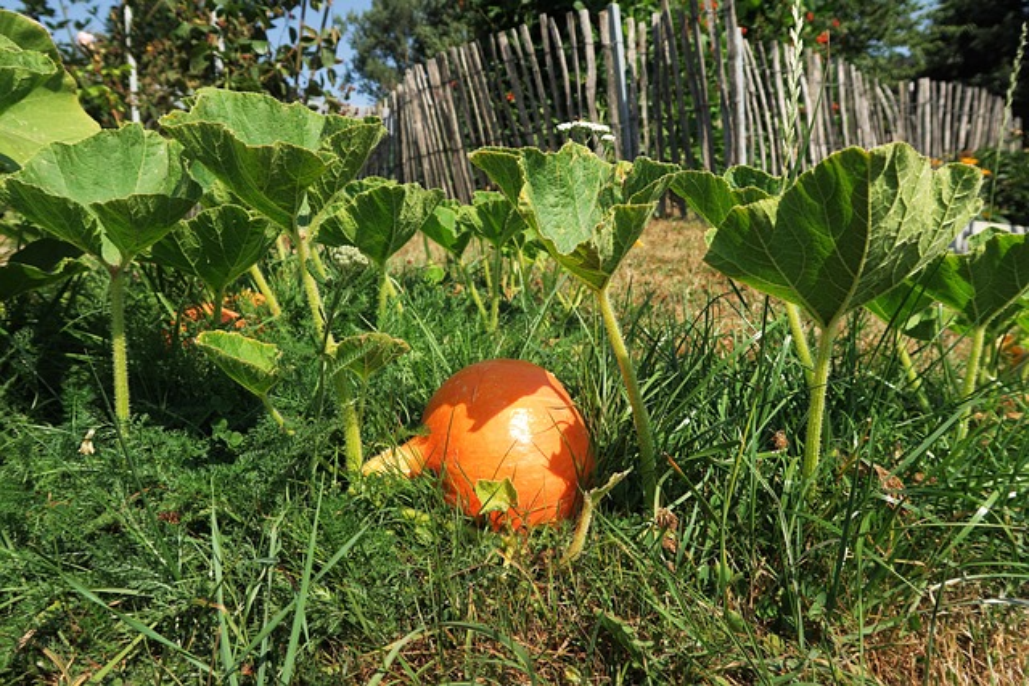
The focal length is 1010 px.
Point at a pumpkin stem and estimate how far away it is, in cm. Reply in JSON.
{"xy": [397, 460], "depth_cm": 115.5}
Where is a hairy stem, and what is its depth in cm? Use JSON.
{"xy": [632, 399], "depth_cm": 106.6}
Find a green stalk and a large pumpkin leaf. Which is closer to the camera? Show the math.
Green stalk: at (330, 346), depth ~ 110.2 cm
Large pumpkin leaf: at (846, 230), depth ~ 90.8 cm
Comparison: 90.8 < 110.2
Closer to the camera: large pumpkin leaf
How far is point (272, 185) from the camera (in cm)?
102.2
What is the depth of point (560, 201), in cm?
104.0
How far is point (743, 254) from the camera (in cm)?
95.8
